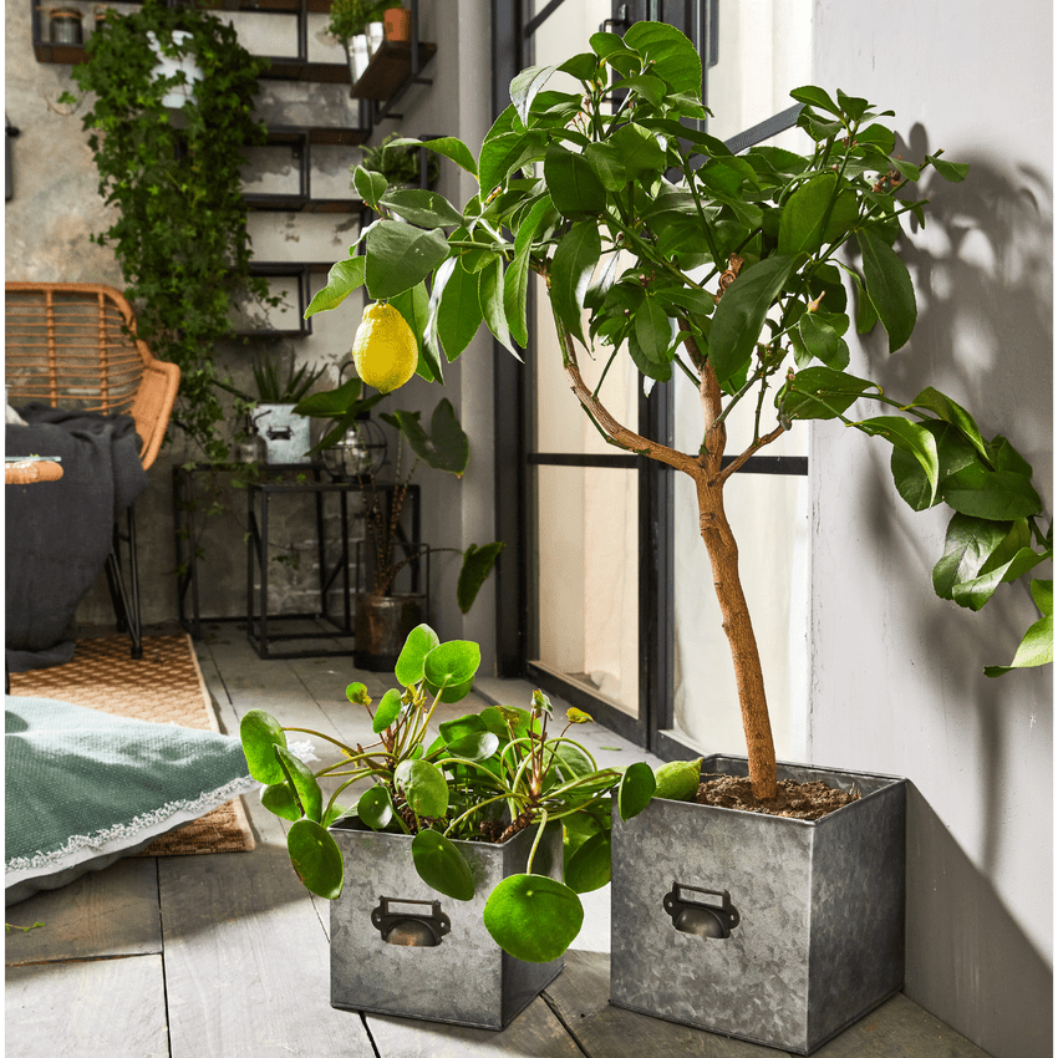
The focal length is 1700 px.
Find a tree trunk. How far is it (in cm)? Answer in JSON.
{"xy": [738, 634], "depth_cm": 164.3}
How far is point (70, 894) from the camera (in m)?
1.97
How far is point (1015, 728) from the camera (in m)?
1.54
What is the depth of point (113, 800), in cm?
202.3
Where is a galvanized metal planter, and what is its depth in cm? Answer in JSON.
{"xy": [762, 912], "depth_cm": 156.2}
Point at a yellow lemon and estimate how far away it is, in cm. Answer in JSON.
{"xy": [385, 349], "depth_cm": 149.3}
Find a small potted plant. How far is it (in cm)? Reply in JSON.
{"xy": [772, 351], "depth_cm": 158.2}
